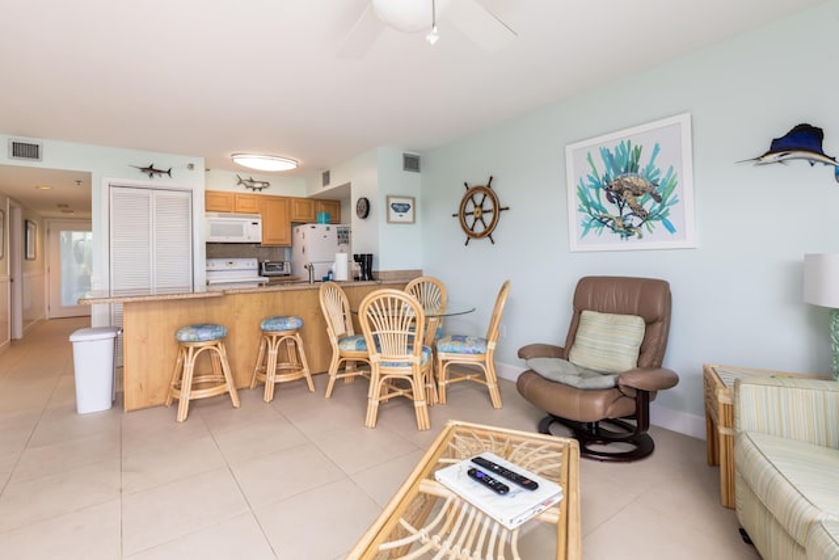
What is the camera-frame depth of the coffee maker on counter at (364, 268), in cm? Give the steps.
Edges: (363, 253), (363, 280)
Physical size across the view: about 30.9 cm
Size in pixels = 280 - 253 = 27 px
Focal length: about 400 px
Depth = focal length * physical size / size in pixels = 400 * 30.9 / 27 = 457.8 cm
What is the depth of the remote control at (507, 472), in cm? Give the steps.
Edges: (473, 458), (537, 488)
Physical size across the view: about 24.0 cm
Size in pixels = sqrt((537 - 473)^2 + (488 - 458)^2) = 71 px
Depth = focal length * physical size / size in pixels = 400 * 24.0 / 71 = 135.2 cm
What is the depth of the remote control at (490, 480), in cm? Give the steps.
Edges: (468, 469), (508, 492)
Physical size across the view: about 15.3 cm
Size in pixels = sqrt((508 - 468)^2 + (492 - 469)^2) = 46 px
Depth = focal length * physical size / size in pixels = 400 * 15.3 / 46 = 133.0 cm
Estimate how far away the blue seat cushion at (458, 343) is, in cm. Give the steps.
Edges: (437, 343), (486, 345)
Physical size across the view: about 38.4 cm
Size in pixels = sqrt((486 - 437)^2 + (345 - 343)^2) = 49 px
Depth = focal length * physical size / size in pixels = 400 * 38.4 / 49 = 313.5 cm
